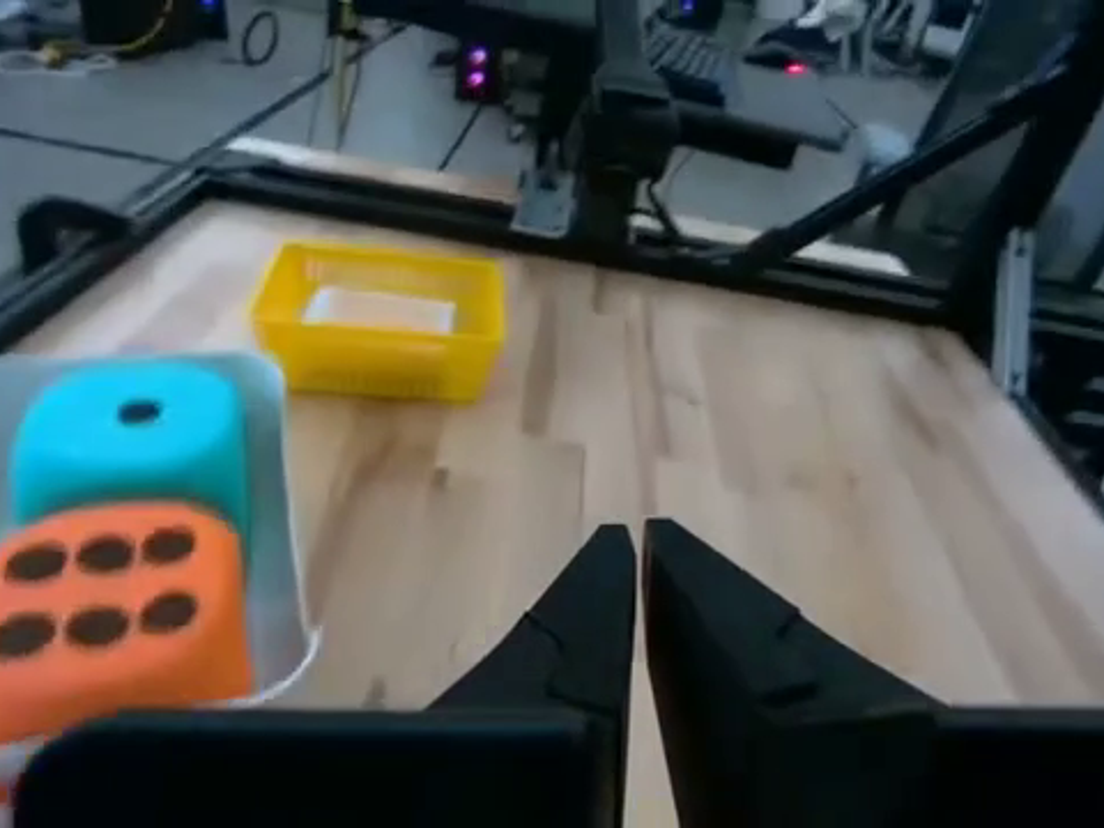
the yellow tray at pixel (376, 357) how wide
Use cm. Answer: 15.4
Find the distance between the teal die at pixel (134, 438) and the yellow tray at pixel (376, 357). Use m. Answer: 0.182
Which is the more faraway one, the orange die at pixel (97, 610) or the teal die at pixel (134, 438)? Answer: teal die
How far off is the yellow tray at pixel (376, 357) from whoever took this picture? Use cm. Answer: 45.6
